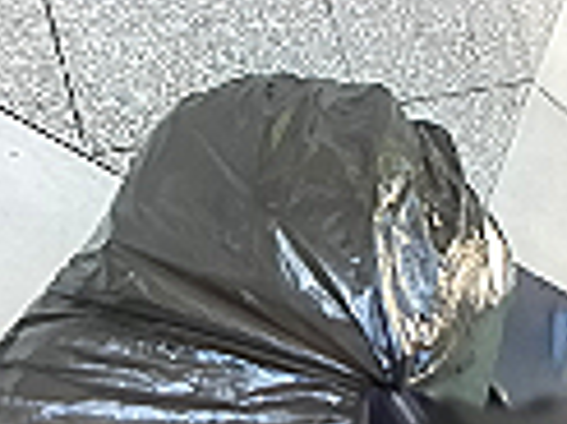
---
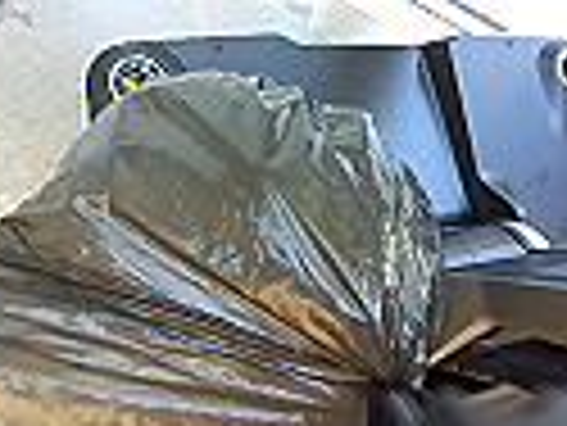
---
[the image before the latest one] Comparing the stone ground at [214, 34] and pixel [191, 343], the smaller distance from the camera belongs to pixel [191, 343].
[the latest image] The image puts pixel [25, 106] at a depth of 67.9 centimetres.
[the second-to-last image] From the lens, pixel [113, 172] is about 76.5 centimetres away.
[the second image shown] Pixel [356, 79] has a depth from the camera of 52.1 centimetres.
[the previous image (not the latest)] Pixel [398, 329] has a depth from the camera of 12.9 centimetres.
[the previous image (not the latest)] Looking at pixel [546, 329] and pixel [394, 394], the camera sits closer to pixel [394, 394].
